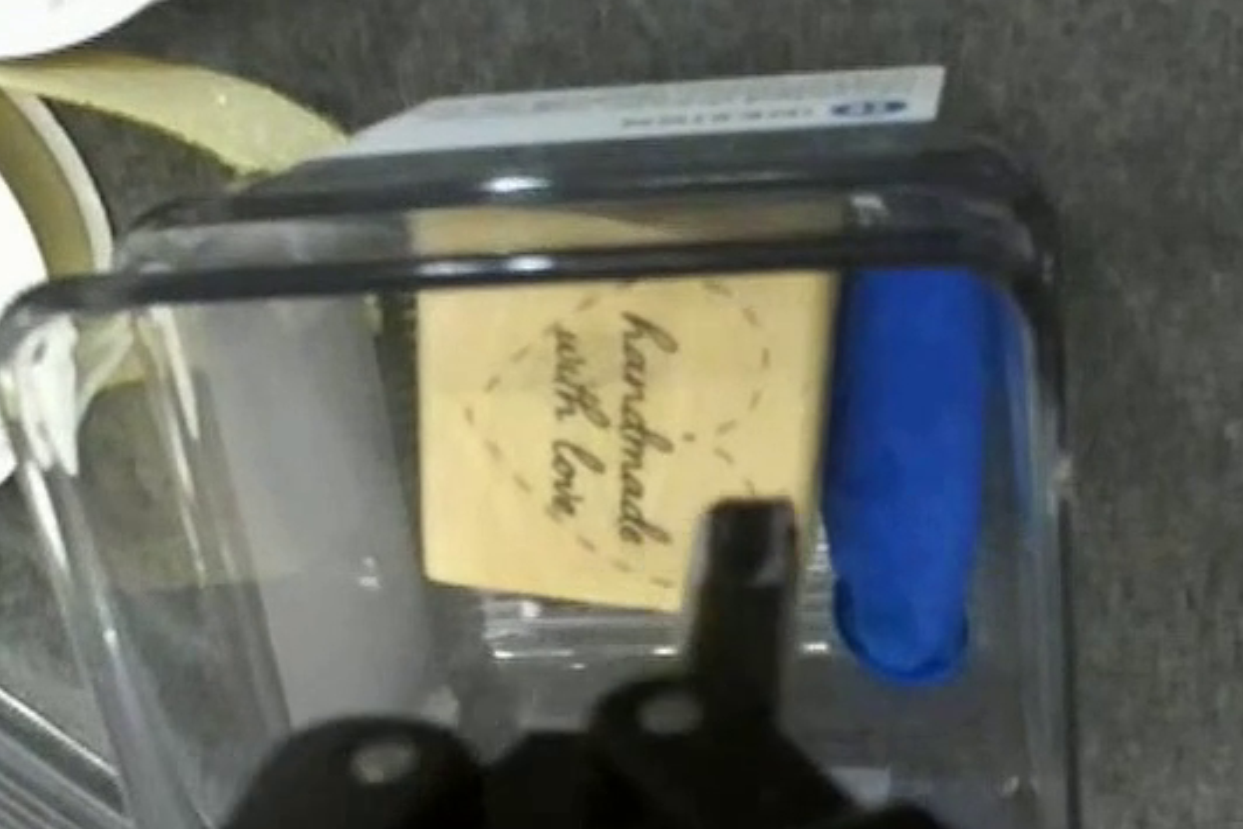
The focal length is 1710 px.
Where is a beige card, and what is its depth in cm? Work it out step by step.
Pixel: (625, 398)
Endpoints: (422, 453), (819, 438)
Apparent size = √((819 − 422)² + (453 − 438)²) = 397 px
Physical size ≈ 5.3 cm
Depth = focal length × physical size / apparent size = 1710 × 5.3 / 397 = 22.8 cm
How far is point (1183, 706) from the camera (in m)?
0.283
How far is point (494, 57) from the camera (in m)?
0.248
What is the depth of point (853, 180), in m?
0.196
